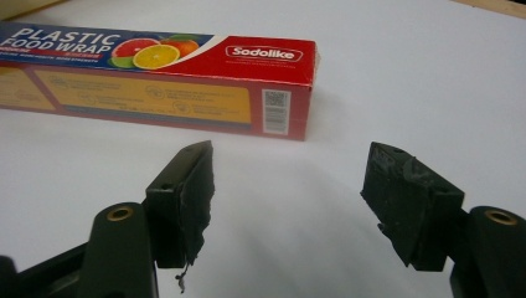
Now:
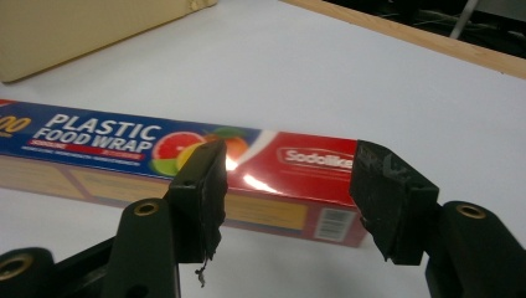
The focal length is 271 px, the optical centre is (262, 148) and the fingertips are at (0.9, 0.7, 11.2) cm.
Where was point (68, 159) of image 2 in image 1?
[32, 59]
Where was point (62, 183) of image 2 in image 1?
[31, 90]
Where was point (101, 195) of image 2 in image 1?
[69, 103]
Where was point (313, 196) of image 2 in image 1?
[252, 78]
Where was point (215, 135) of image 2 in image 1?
[170, 40]
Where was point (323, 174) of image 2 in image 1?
[264, 62]
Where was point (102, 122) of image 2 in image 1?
[66, 33]
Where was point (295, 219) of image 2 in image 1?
[241, 108]
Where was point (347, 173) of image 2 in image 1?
[288, 62]
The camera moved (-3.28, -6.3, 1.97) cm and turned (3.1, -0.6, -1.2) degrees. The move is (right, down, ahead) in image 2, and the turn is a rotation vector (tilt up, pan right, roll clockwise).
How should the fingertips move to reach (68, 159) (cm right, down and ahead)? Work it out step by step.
Match in image 1: (32, 59)
Lens distortion: small
With the camera's turn undone = (32, 59) rotated by (-3.1, 0.6, 1.2) degrees = (42, 71)
Parallax in y = 71 - 159 = -88 px
Pixels from centre = 71 - 148 = -77 px
Depth = (focal length * move down - pixels from centre * move ahead) / parallax = (271 * (-6.3) - (-77) * 1.97) / (-88) = (-1707.3 - (-151.69)) / (-88) = -1555.61 / (-88) = 17.7 cm
Right of the camera = (x - centre x) * depth / focal length = (68 - 262) * 17.7 / 271 = -12.7 cm
Down from the camera = (y - centre y) * depth / focal length = (159 - 148) * 17.7 / 271 = 0.7 cm
From the fingertips = (right, down, depth) - fingertips = (-12.7, 0.7, 17.7) - (0.9, 0.7, 11.2) = (-13.6, 0.0, 6.5) cm
Between the fingers? no
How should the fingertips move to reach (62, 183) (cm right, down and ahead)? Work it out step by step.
Match in image 1: (31, 90)
Lens distortion: small
With the camera's turn undone = (31, 90) rotated by (-3.1, 0.6, 1.2) degrees = (39, 101)
Parallax in y = 101 - 183 = -82 px
Pixels from centre = 101 - 148 = -47 px
Depth = (focal length * move down - pixels from centre * move ahead) / parallax = (271 * (-6.3) - (-47) * 1.97) / (-82) = (-1707.3 - (-92.59)) / (-82) = -1614.71 / (-82) = 19.7 cm
Right of the camera ~ -14.7 cm
Down from the camera ~ 2.5 cm
From the fingertips = (right, down, depth) - fingertips = (-14.7, 2.5, 19.7) - (0.9, 0.7, 11.2) = (-15.6, 1.8, 8.5) cm
Between the fingers? no
